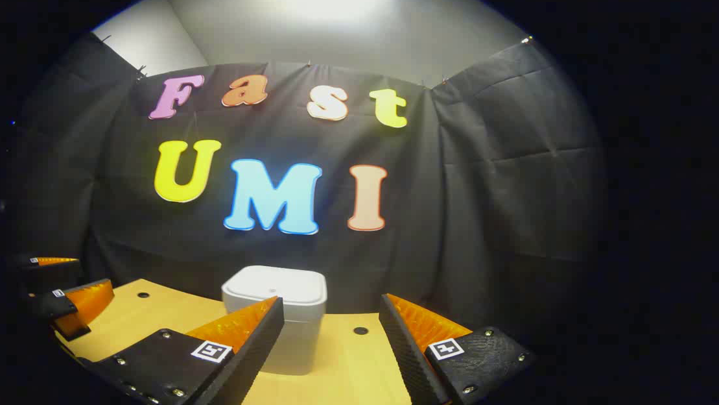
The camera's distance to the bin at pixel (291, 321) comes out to 306 millimetres.
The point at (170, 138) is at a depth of 563 millimetres.
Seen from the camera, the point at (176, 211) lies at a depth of 576 millimetres.
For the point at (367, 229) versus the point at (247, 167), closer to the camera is the point at (247, 167).
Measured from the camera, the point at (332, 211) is 793 millimetres away.
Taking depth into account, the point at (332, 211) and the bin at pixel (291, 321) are 530 millimetres apart.
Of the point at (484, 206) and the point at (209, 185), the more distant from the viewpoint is the point at (484, 206).
